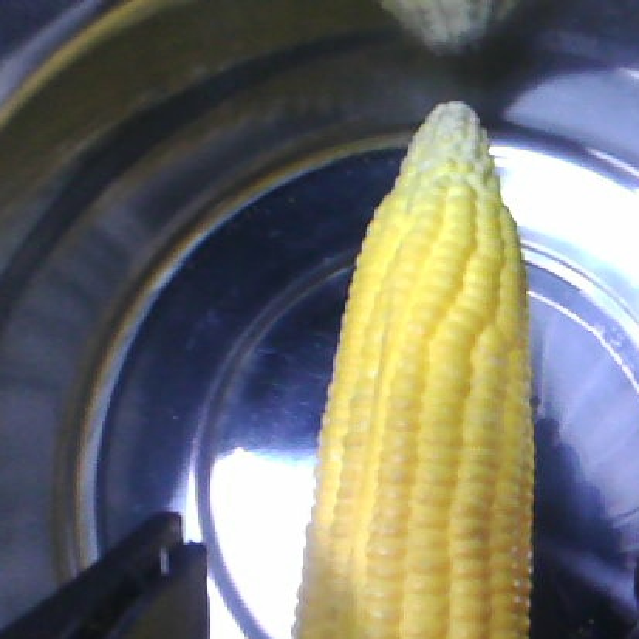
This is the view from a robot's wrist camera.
Lateral offset direction of the steel inner bowl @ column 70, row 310 relative to the TCP: left or right? -> The steel inner bowl? left.
How should the TCP move vertically in its camera image, up or down, to point straight at the steel inner bowl? -> It's up.
how much distance between gripper fingers and the corn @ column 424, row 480 -> Distance is 37 mm.
